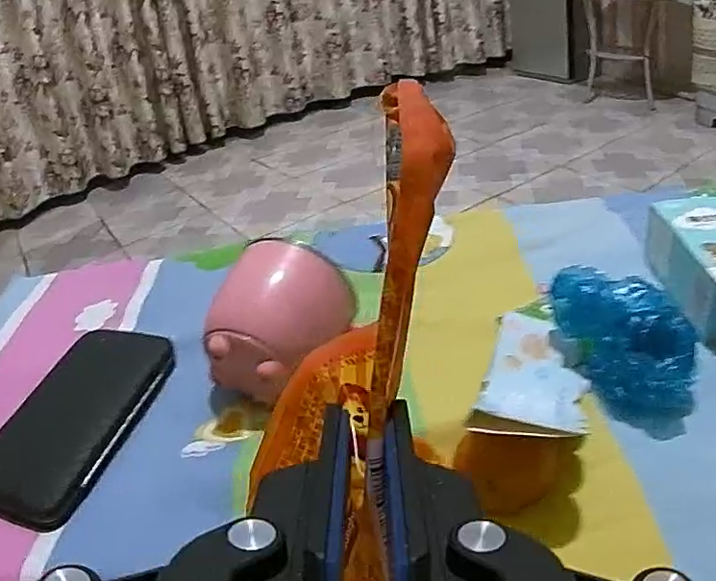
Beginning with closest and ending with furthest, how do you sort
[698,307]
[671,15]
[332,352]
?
[332,352] → [698,307] → [671,15]

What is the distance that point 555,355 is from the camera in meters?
0.32

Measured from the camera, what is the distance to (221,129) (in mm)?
2329

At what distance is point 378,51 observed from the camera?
2.60 metres

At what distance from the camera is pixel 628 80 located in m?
2.39

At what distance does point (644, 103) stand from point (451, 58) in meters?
1.00

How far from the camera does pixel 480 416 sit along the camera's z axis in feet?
0.74

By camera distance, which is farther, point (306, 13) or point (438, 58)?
point (438, 58)

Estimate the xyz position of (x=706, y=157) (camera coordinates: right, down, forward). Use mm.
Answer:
(1165, -440, 1704)

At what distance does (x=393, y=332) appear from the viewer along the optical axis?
0.362 feet

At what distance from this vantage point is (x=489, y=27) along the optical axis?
2782 millimetres

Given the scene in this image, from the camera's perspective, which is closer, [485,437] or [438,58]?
[485,437]

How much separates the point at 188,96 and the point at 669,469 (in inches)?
89.30

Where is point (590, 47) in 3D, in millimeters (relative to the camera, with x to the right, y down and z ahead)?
(1060, -1104, 2402)

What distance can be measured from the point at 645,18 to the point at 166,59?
204.8cm

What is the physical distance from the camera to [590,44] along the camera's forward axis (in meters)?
2.37

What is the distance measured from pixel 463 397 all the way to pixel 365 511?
216 millimetres

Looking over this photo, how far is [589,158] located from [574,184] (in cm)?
23.0

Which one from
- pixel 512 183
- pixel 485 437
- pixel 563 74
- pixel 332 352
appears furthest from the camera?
pixel 563 74

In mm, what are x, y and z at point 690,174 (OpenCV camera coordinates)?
(1024, -353, 1602)

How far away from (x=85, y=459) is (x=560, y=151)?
73.53 inches

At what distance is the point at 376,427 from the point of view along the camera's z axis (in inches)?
4.29

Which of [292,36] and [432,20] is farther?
[432,20]
